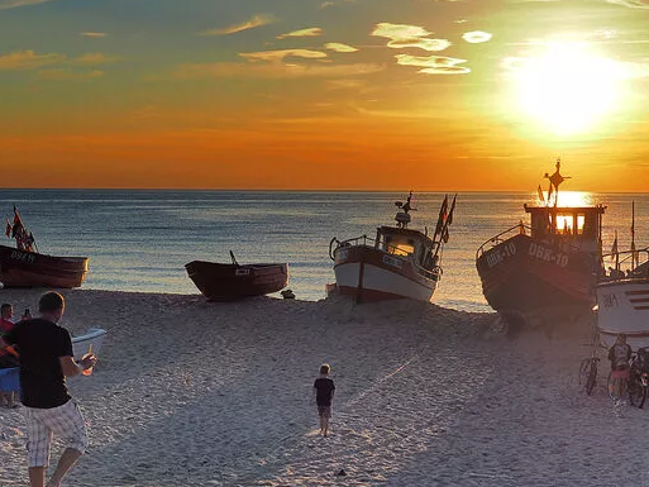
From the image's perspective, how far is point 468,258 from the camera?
75.6 meters

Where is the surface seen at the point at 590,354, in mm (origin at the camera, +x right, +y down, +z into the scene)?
(7264, 3049, 22895)

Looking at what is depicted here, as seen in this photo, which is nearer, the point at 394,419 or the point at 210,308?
the point at 394,419

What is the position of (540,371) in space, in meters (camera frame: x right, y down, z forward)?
(5.45, 3.22, 21.14)

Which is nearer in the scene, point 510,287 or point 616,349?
point 616,349

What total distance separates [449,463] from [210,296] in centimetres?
1993

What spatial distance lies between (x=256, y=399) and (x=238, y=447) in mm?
4061

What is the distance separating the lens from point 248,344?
25.3 meters

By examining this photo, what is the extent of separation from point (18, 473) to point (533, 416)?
957cm

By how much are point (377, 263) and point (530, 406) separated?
1219 centimetres

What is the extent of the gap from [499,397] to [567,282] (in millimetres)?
8467

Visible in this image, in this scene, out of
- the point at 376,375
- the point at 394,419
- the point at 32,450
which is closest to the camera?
the point at 32,450

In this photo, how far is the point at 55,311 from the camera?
8.29 metres

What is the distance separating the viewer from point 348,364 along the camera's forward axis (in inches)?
877

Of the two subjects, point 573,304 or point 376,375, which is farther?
point 573,304

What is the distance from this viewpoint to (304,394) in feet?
62.1

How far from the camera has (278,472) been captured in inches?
505

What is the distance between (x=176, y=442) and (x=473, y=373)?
354 inches

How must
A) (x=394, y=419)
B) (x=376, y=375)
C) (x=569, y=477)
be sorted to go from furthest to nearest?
(x=376, y=375), (x=394, y=419), (x=569, y=477)

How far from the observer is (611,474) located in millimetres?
12642

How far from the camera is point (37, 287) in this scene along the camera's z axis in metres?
36.5

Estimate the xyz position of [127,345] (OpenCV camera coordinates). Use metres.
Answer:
(-5.77, 3.00, 25.19)

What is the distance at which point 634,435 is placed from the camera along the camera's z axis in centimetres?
1513
